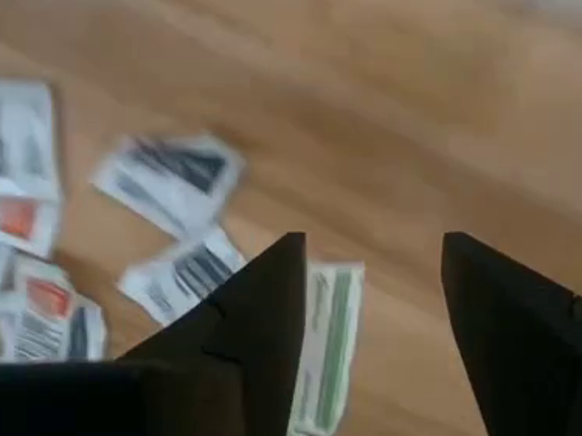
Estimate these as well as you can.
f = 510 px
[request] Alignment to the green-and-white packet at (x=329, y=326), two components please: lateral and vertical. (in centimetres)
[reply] 1.3 cm left / 8.5 cm down
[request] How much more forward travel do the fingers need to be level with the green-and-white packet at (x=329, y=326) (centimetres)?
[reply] 8.4 cm
